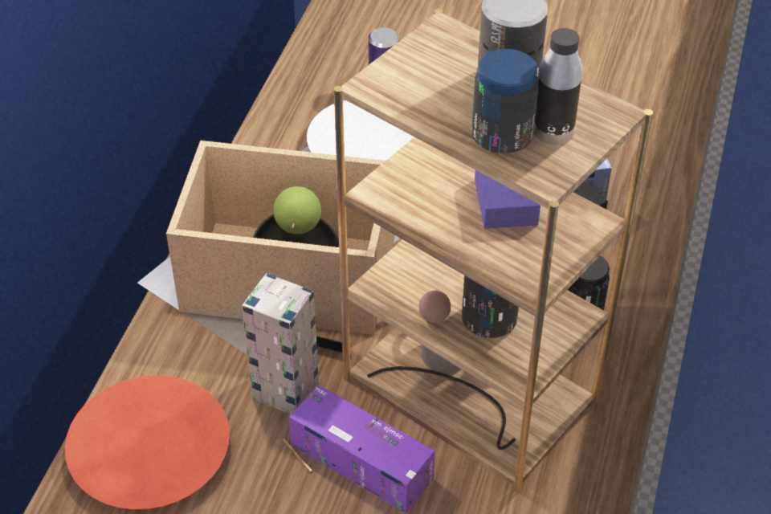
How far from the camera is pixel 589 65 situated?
248.6 cm

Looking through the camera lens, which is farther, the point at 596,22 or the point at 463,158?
the point at 596,22

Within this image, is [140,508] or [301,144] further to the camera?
[301,144]

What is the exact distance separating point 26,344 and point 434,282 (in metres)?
0.931

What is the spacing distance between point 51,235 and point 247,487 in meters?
0.805

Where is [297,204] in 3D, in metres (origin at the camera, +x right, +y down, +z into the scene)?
(-0.130, -0.078, 2.030)

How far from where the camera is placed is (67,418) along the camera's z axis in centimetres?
270.7

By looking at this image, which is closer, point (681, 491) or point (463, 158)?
point (463, 158)

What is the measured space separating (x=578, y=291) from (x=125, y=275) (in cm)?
119.0

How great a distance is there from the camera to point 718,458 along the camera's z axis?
2877mm

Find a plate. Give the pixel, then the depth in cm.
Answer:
(147, 442), 191.1 cm

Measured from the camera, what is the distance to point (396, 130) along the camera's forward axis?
2.354 meters

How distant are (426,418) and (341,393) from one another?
0.132 m

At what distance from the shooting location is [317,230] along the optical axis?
2.118 metres

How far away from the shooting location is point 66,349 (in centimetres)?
262.9

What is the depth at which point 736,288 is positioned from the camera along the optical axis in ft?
10.516

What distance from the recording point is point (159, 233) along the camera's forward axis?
9.766ft

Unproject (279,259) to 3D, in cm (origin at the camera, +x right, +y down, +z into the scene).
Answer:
(-15.1, 0.4, 196.0)
